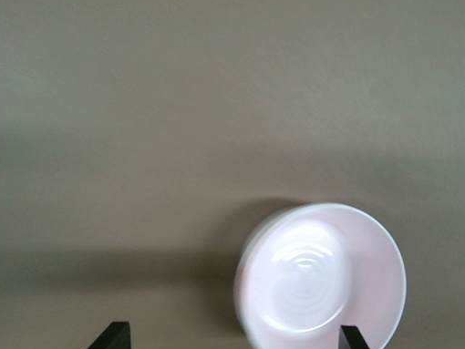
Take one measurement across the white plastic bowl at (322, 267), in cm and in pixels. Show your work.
Physical span ~ 12.4 cm
Edges: (246, 332), (394, 244)
Span in pixels = sqrt((394 - 246)**2 + (332 - 244)**2) = 172 px
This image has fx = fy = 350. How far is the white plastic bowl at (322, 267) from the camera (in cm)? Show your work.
Depth = focal length * physical span / span in pixels = 350 * 12.4 / 172 = 25.2 cm
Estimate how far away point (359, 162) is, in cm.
27.9
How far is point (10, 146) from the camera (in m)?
0.230
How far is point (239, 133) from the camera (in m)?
0.257
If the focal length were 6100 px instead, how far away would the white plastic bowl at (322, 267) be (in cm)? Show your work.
Depth = focal length * physical span / span in pixels = 6100 * 12.4 / 172 = 439.8 cm
